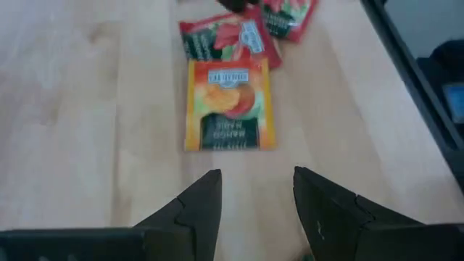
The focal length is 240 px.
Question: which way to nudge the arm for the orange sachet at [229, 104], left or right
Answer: left

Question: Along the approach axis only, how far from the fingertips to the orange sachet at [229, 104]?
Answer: roughly 3.1in

